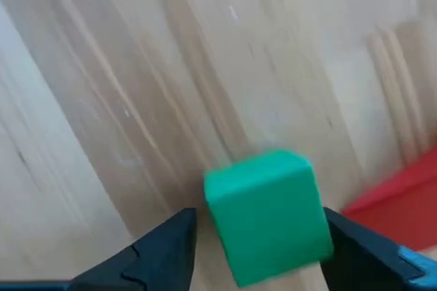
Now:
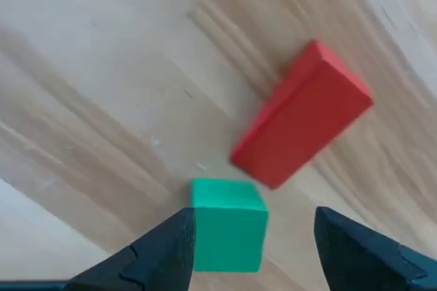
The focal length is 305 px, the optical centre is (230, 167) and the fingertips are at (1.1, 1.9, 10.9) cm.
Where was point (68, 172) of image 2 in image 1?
[155, 157]
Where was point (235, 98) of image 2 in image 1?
[376, 147]
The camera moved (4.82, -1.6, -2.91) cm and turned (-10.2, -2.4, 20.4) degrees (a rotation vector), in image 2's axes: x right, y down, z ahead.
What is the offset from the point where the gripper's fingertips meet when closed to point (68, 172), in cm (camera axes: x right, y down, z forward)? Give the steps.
In image 1: (155, 157)
Lens distortion: small
With the camera's turn undone = (155, 157) rotated by (10.2, 2.4, -20.4) degrees = (159, 128)
Shift in x = 159 − 68 = 91 px
Pixels from centre = 159 − 230 = -71 px
Depth = (focal length × move right − pixels from centre × move ahead) / shift = (305 × 4.82 − (-71) × (-2.91)) / 91 = (1470.1 − 206.61) / 91 = 1263.49 / 91 = 13.9 cm
Right of the camera = (x − centre x) × depth / focal length = (68 − 230) × 13.9 / 305 = -7.4 cm
Down from the camera = (y − centre y) × depth / focal length = (172 − 167) × 13.9 / 305 = 0.2 cm
Offset = (right, down, depth) − fingertips = (-7.4, 0.2, 13.9) − (1.1, 1.9, 10.9) = (-8.5, -1.7, 3.0) cm
Would the fingertips close on that exact spot? no
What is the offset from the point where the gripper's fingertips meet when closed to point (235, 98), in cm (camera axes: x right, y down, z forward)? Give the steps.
In image 1: (376, 147)
Lens distortion: small
With the camera's turn undone = (376, 147) rotated by (10.2, 2.4, -20.4) degrees = (371, 35)
Shift in x = 371 − 235 = 136 px
Pixels from centre = 371 − 230 = 141 px
Depth = (focal length × move right − pixels from centre × move ahead) / shift = (305 × 4.82 − 141 × (-2.91)) / 136 = (1470.1 − (-410.31)) / 136 = 1880.41 / 136 = 13.8 cm
Right of the camera = (x − centre x) × depth / focal length = (235 − 230) × 13.8 / 305 = 0.2 cm
Down from the camera = (y − centre y) × depth / focal length = (98 − 167) × 13.8 / 305 = -3.1 cm
Offset = (right, down, depth) − fingertips = (0.2, -3.1, 13.8) − (1.1, 1.9, 10.9) = (-0.9, -5.0, 2.9) cm
Would the fingertips close on that exact spot? no
